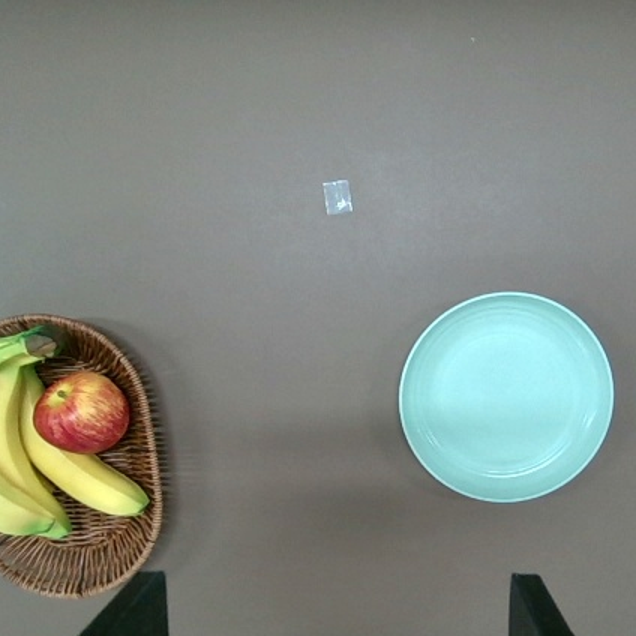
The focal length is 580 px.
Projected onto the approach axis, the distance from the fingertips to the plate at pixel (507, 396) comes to 15.5 inches.
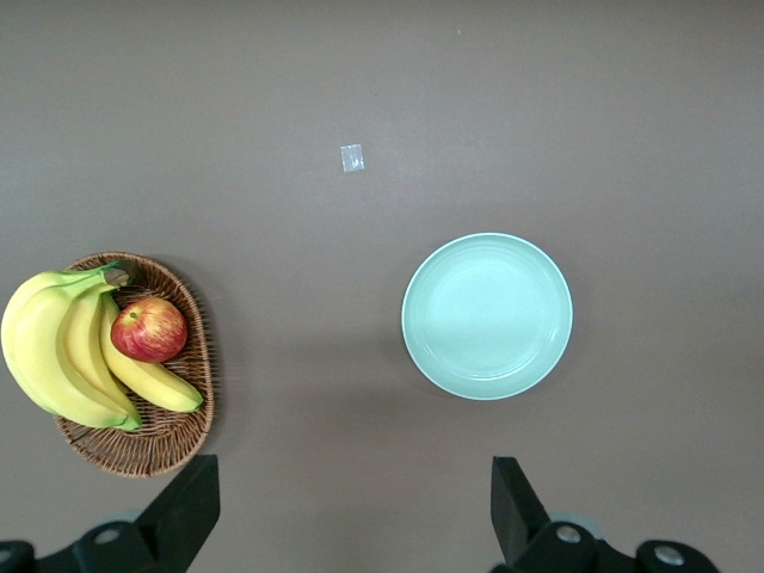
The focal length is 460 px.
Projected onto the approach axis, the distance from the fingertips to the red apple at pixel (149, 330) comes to 13.6 inches.
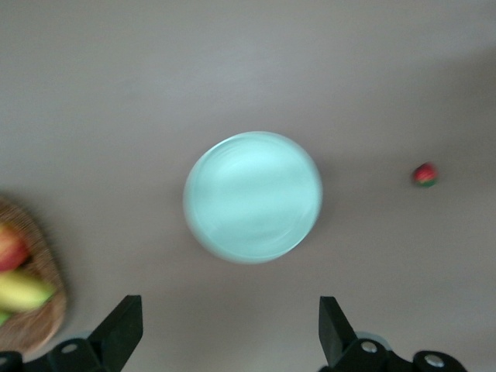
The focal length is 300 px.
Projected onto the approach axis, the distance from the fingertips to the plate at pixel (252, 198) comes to 12.2 inches.
